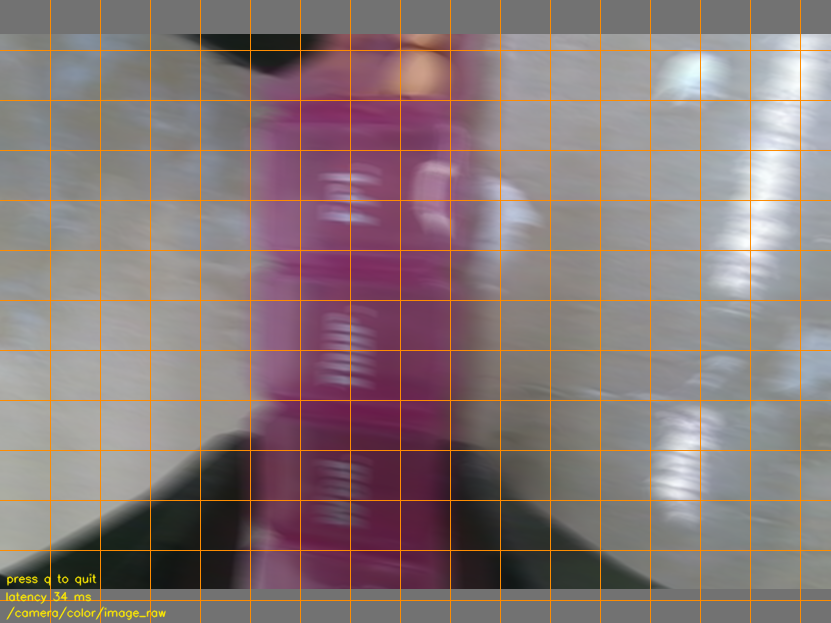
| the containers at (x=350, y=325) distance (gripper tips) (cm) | 3.3 |
